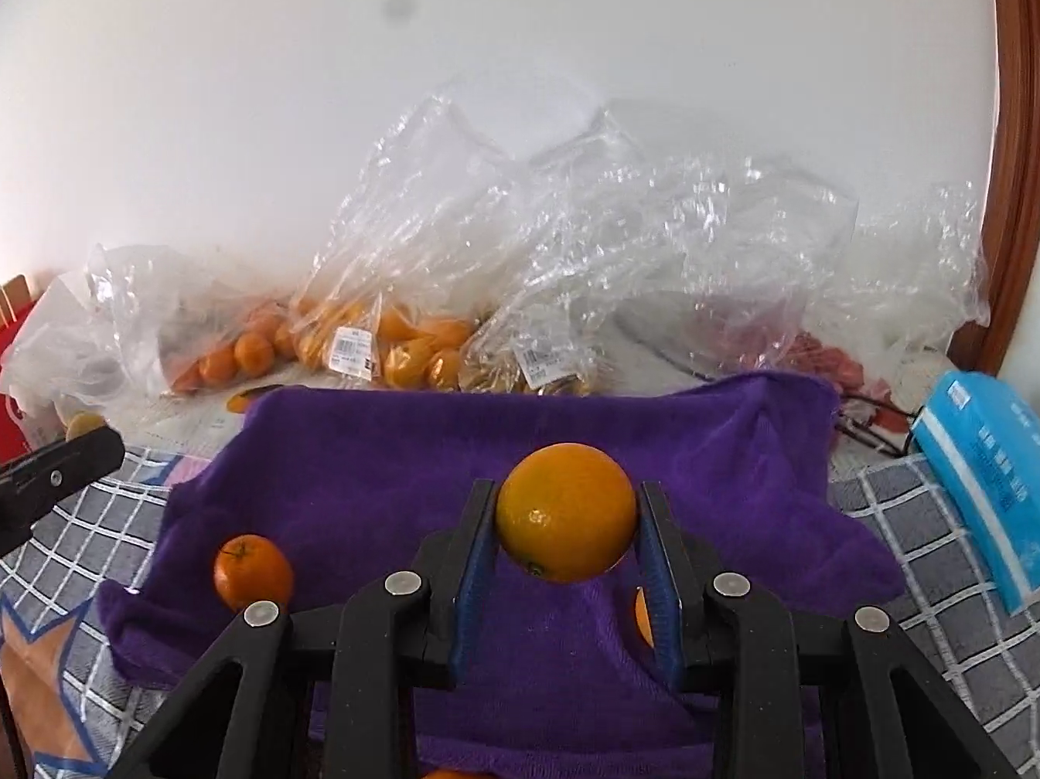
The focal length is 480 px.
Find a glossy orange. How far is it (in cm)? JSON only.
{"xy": [566, 509], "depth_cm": 10.0}
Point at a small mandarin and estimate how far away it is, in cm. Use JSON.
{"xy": [252, 572], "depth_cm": 17.0}
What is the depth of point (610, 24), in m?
0.308
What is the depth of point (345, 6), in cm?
29.1
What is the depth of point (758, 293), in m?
0.262
